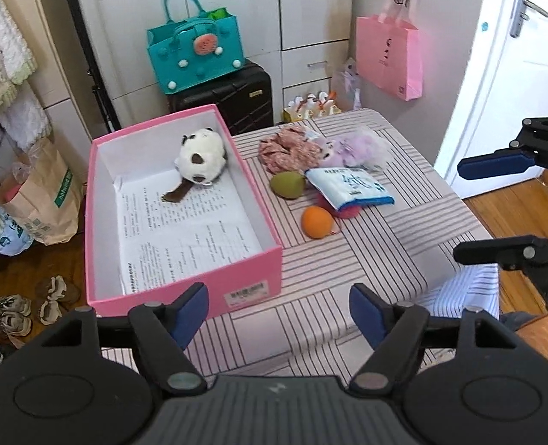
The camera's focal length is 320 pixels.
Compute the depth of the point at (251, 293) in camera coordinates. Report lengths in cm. 35.1 cm.
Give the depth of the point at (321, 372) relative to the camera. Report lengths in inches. 13.1 in.
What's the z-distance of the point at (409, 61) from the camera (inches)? 34.5 in.
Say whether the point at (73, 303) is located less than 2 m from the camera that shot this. Yep.
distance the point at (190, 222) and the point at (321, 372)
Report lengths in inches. 10.8 in.
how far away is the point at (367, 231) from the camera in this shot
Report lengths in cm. 44.5 cm.
